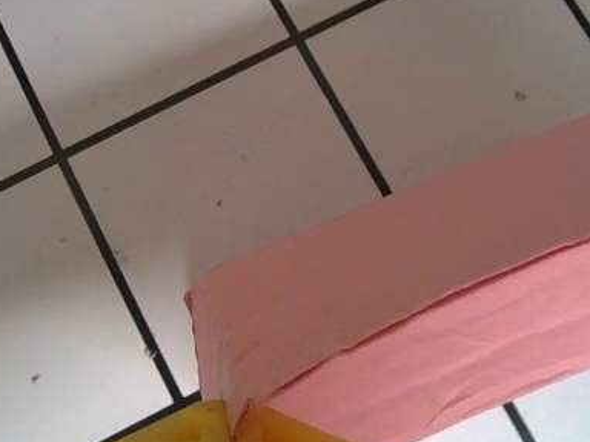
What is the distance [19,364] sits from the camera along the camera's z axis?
0.667 feet

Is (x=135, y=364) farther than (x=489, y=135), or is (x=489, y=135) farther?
(x=489, y=135)

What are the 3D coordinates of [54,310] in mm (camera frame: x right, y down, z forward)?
(-85, 32, 208)

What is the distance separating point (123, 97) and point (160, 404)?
113mm

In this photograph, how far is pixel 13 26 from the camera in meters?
0.222

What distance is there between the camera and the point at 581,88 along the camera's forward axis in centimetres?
24.0

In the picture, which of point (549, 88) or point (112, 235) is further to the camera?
point (549, 88)

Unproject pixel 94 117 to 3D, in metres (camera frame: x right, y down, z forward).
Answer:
(-0.075, -0.039, 0.220)

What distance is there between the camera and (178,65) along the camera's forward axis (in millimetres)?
226

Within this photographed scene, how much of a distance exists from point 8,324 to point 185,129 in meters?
0.095

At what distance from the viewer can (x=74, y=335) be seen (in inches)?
8.15

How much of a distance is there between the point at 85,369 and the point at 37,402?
2.0 centimetres

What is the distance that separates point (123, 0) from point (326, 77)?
0.275 ft

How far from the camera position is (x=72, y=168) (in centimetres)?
21.6

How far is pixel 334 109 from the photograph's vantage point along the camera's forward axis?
22.9 centimetres

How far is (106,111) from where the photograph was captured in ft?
0.724

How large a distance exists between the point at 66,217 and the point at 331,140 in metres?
0.101

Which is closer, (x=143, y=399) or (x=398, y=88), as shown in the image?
(x=143, y=399)

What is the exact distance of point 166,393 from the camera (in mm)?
207

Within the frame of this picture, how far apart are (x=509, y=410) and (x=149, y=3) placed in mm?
197

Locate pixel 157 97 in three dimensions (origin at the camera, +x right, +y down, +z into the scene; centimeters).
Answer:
(-5.2, -4.6, 22.3)
